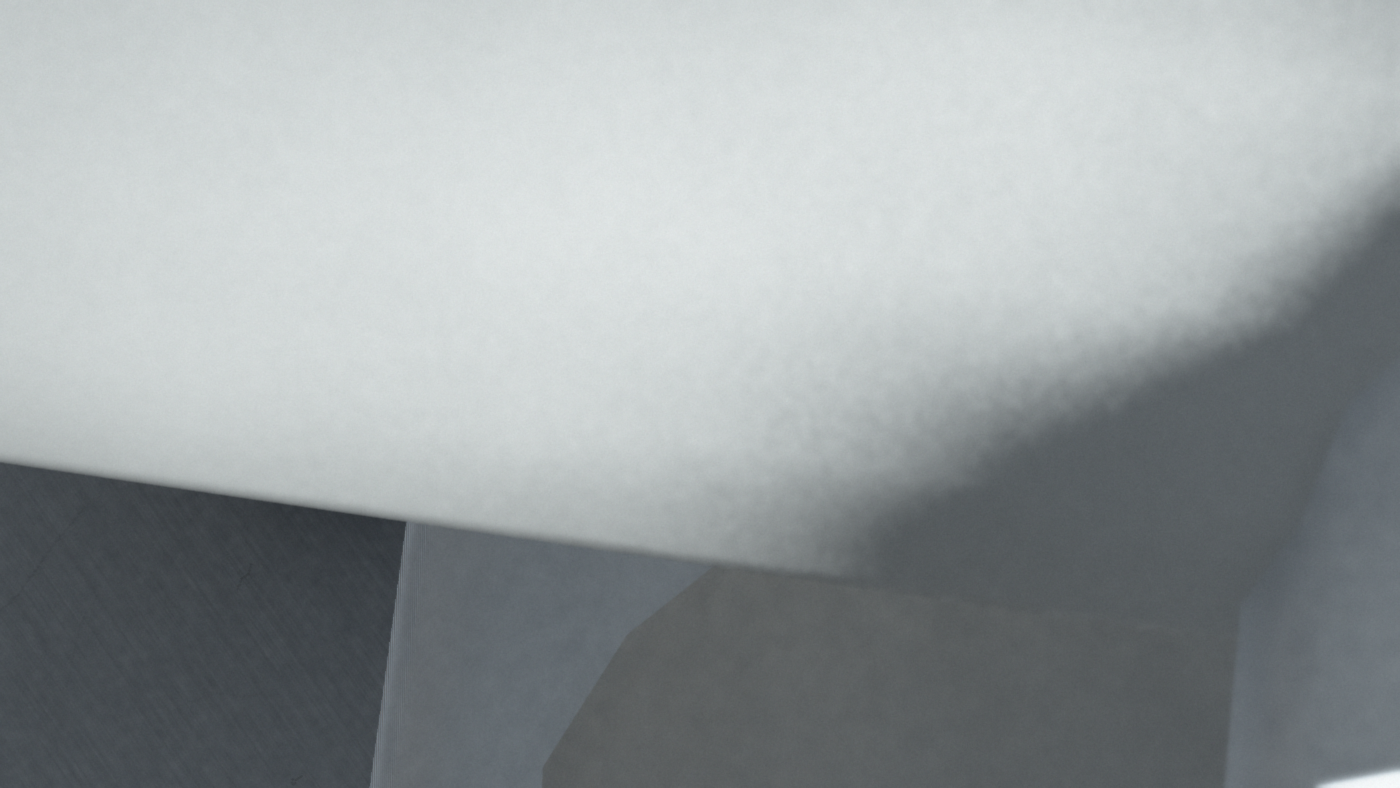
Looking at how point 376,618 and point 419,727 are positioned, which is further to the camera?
point 376,618

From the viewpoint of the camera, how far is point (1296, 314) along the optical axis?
365mm

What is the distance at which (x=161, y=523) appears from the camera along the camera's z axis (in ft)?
2.561

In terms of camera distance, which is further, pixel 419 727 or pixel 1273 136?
pixel 419 727

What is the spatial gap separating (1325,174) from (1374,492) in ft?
0.069

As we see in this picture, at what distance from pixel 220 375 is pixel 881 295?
0.047 meters

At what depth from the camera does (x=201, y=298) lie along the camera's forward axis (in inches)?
14.97

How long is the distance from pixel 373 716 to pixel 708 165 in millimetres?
409

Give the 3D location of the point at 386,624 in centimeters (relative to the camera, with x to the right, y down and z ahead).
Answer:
(-4.3, 3.2, 77.5)

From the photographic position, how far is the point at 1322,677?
0.362m

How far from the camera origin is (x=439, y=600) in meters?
0.621

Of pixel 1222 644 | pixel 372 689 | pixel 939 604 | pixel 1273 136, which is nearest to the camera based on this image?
pixel 1273 136

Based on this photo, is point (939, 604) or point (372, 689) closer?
point (939, 604)

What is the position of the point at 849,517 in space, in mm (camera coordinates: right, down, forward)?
(10, 8, 384)

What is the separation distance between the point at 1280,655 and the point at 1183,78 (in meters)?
0.040

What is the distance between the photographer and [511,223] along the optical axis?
1.221ft

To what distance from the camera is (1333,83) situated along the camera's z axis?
1.191ft

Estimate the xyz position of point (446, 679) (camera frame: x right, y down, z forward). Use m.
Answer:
(-0.028, 0.031, 0.615)

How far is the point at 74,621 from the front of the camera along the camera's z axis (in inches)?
30.56

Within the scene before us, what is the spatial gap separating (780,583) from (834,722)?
2.5cm

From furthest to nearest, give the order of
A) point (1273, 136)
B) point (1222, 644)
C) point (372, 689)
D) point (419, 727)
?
1. point (372, 689)
2. point (419, 727)
3. point (1222, 644)
4. point (1273, 136)

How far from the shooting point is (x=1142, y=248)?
0.366m
